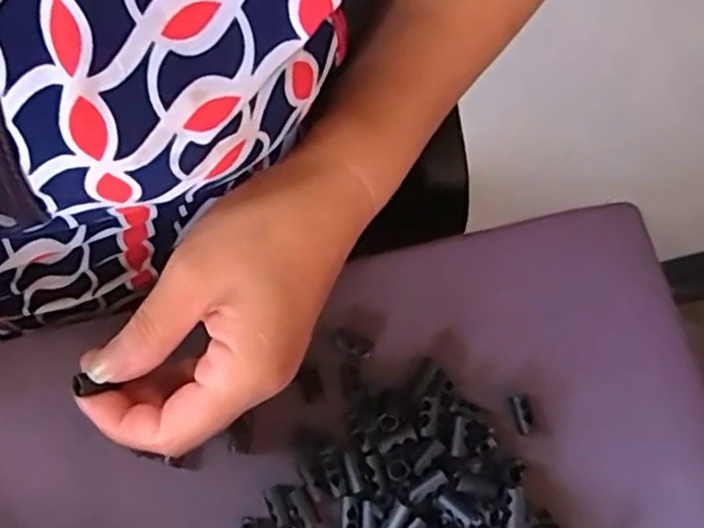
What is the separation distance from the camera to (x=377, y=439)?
29.1 centimetres

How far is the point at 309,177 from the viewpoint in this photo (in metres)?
0.251

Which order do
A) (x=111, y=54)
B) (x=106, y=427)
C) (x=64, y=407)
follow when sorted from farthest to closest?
(x=64, y=407)
(x=106, y=427)
(x=111, y=54)

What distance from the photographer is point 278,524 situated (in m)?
0.281

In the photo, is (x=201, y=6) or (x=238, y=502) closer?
(x=201, y=6)

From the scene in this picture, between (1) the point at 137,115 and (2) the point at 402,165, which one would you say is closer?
(1) the point at 137,115

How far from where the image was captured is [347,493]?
289 mm

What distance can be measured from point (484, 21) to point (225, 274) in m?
0.162

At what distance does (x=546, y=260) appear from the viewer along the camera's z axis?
0.325 metres

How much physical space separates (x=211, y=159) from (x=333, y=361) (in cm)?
12.4

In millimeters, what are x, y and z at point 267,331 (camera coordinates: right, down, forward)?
(-30, 24, 231)

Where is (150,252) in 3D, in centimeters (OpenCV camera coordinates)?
(-9.4, -0.5, 30.3)

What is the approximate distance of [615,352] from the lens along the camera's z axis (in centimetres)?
30.7

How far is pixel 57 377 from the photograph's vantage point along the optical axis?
12.09 inches

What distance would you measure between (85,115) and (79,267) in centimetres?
10.7

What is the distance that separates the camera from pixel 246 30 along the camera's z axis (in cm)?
20.4

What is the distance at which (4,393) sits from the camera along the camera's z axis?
300 mm

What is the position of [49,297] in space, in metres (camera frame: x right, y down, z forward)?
(-0.141, 0.015, 0.299)

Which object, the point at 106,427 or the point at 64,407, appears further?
the point at 64,407

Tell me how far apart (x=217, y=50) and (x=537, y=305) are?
0.195 metres

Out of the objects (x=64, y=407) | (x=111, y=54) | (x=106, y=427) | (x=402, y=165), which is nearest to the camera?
(x=111, y=54)

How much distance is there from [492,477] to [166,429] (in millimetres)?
141

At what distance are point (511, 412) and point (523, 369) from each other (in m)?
0.022
